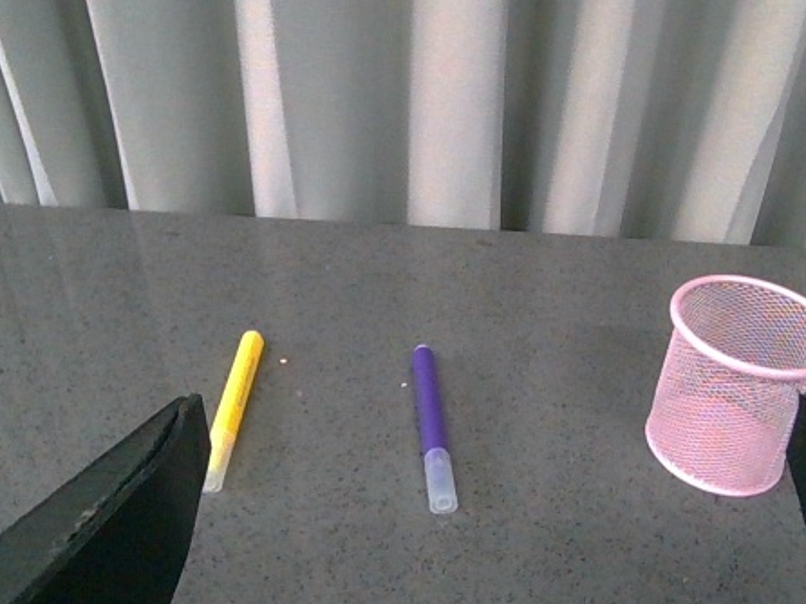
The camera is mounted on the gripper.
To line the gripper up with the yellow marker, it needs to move 13 cm to the left.
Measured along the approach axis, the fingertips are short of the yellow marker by 27 cm.
